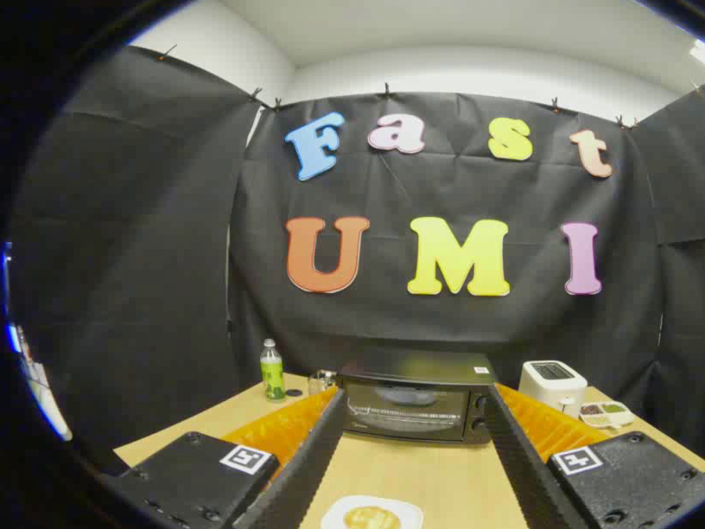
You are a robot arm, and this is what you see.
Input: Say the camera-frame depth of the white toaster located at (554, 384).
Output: 42.1 cm
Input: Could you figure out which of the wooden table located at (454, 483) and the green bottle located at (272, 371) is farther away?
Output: the green bottle
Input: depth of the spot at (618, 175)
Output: 72.7 cm
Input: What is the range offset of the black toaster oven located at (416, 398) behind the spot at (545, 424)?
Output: 36.4 cm
